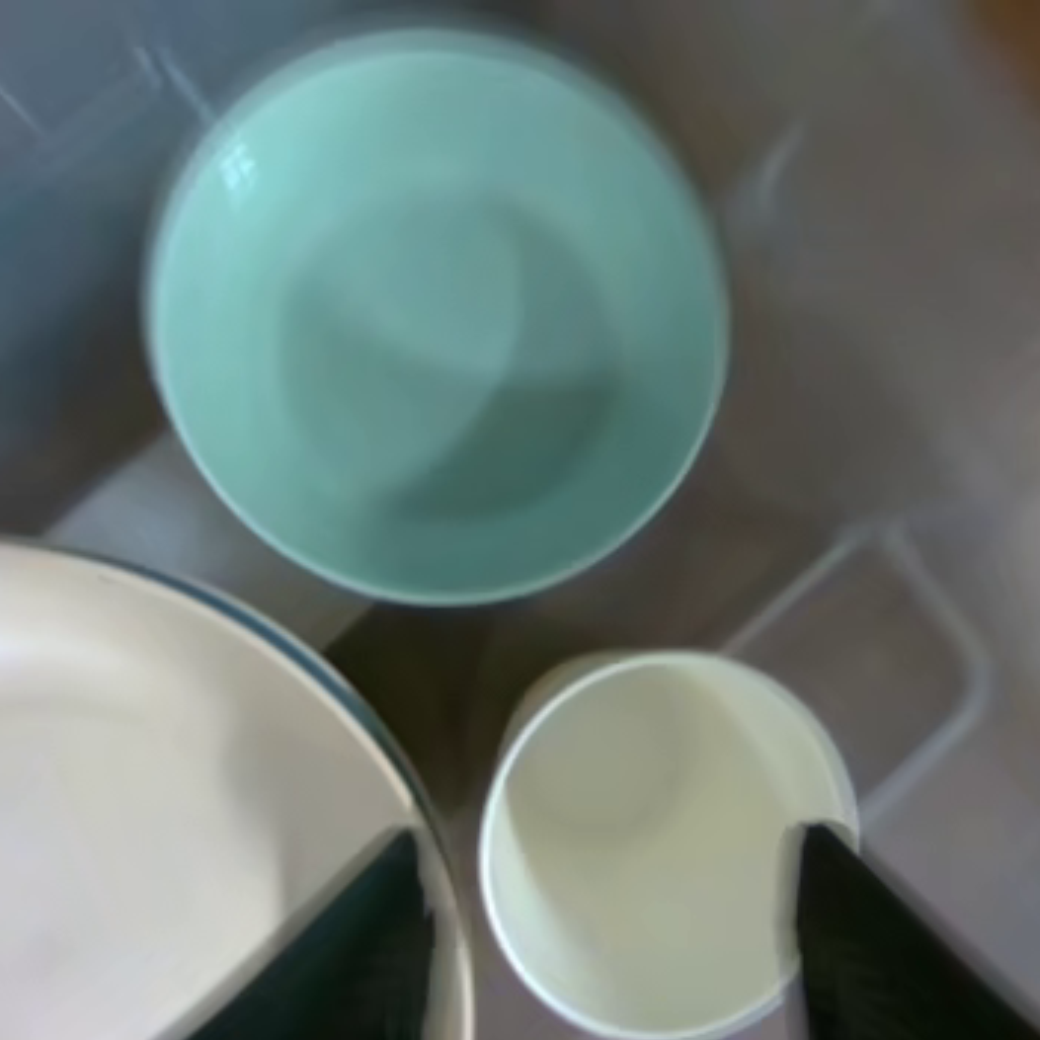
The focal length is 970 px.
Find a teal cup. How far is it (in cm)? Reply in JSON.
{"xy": [437, 309], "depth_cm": 25.6}
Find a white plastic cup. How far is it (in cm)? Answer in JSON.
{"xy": [668, 771], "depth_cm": 28.0}
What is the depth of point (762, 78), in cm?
29.1
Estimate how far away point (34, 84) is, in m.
0.26
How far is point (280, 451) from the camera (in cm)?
23.7
